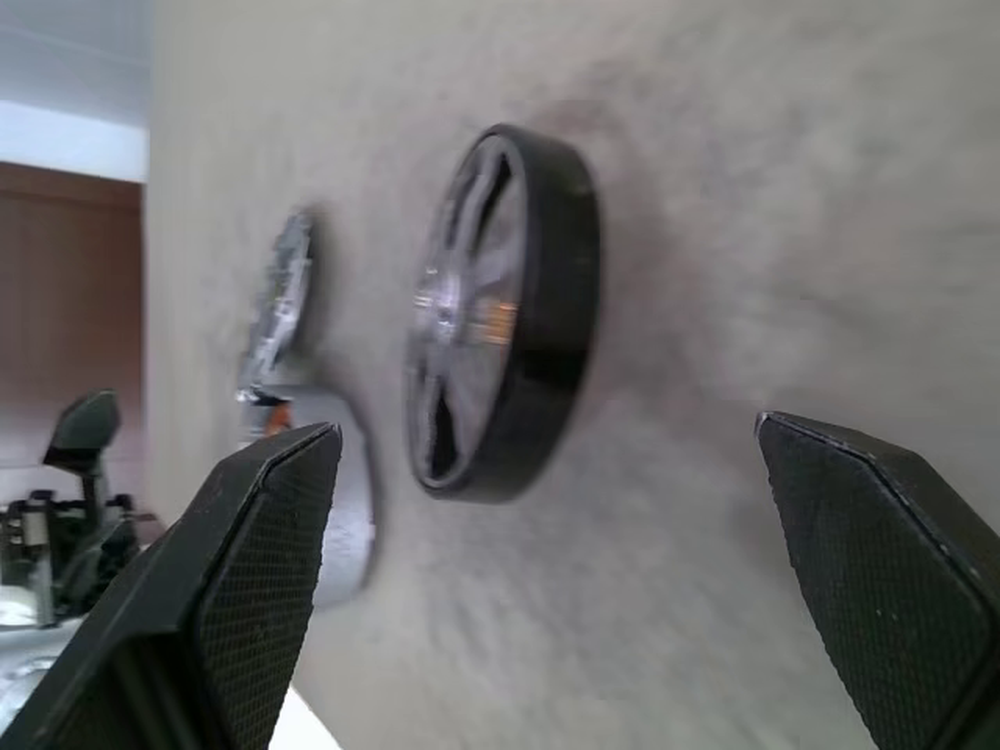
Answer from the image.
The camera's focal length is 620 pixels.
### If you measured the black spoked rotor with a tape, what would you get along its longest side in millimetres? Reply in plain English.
About 85 mm, I think.

